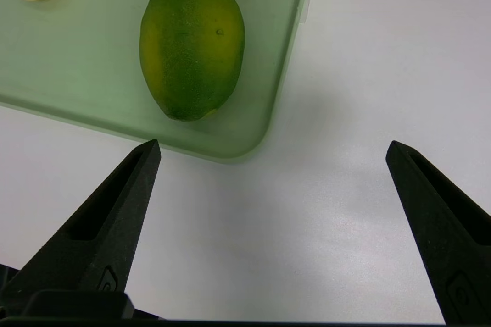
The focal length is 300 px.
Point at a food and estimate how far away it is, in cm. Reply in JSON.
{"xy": [192, 28], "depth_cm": 15.5}
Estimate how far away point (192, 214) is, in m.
0.236
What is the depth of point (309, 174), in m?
0.220
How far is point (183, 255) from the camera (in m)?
0.241
